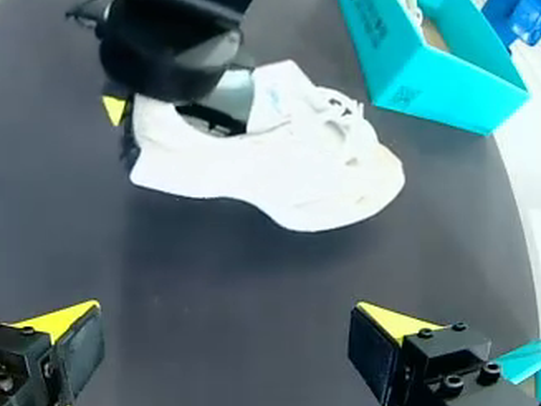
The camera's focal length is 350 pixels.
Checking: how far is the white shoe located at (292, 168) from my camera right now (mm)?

About 312 mm from the camera.

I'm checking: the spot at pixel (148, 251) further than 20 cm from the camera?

yes

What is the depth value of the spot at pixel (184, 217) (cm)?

Estimated at 35.6 cm.

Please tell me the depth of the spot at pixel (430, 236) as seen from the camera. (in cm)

The spot at pixel (430, 236) sits about 45.4 cm away.

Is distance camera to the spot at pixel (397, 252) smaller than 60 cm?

yes

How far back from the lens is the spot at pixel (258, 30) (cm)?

Approximately 51.3 cm.

